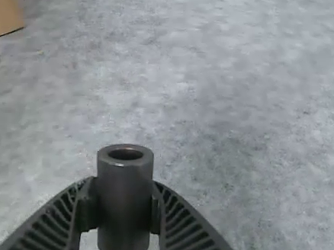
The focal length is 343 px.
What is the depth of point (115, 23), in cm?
33.5
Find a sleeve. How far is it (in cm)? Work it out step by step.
Location: (124, 179)
Edges: (99, 202), (151, 202)
Size in the image = 151 - 99 = 52 px
True size ≈ 1.8 cm
Depth = focal length · true size / size in the image = 343 · 1.8 / 52 = 11.9 cm
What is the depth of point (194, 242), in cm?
9.8
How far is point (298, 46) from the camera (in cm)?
32.1
